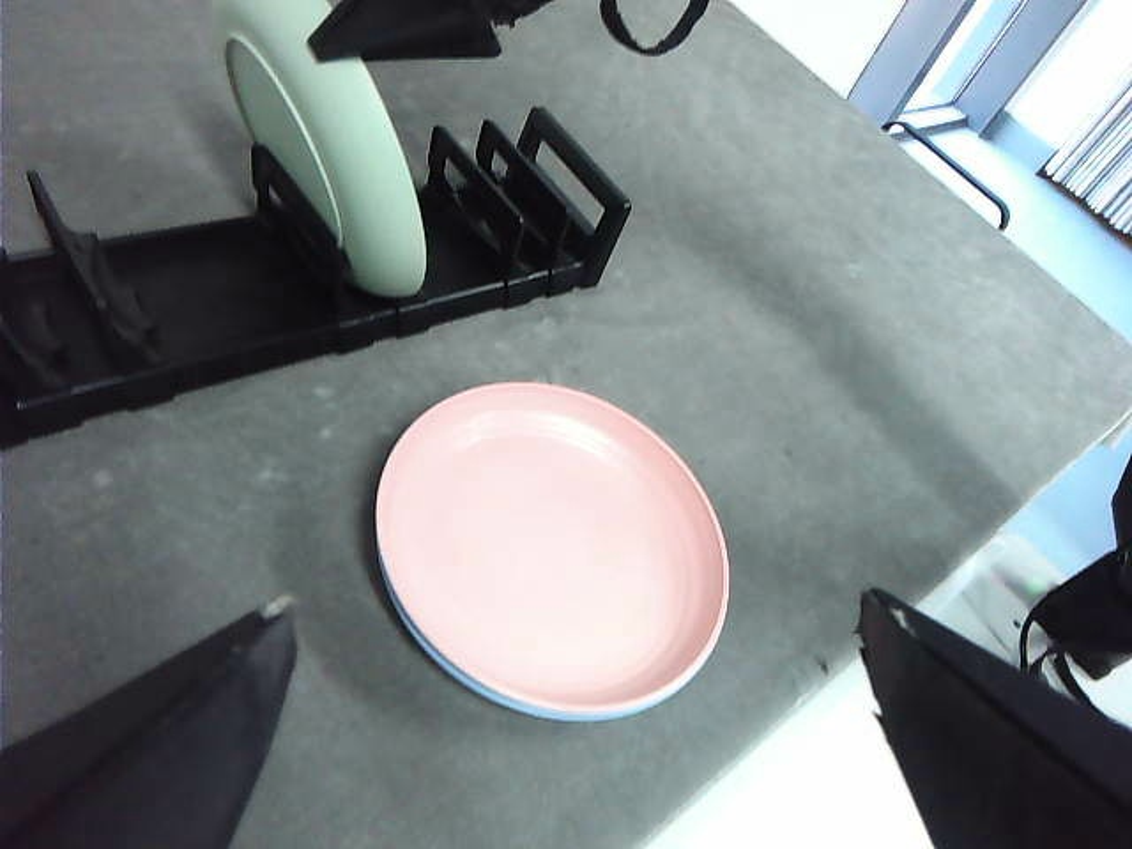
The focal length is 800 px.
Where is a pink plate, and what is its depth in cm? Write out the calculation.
Location: (549, 540)
Edge pixels: (375, 551), (727, 551)
Size in pixels = 727 - 375 = 352 px
Real size ~ 20.2 cm
Depth = focal length * real size / size in pixels = 800 * 20.2 / 352 = 45.9 cm
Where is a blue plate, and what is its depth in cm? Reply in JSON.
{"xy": [510, 703], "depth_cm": 37.6}
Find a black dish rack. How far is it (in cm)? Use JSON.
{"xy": [175, 319], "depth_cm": 47.8}
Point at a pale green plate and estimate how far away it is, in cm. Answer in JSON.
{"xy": [344, 158], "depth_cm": 38.4}
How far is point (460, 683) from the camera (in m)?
0.405
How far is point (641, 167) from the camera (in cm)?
76.4
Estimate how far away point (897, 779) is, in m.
0.455
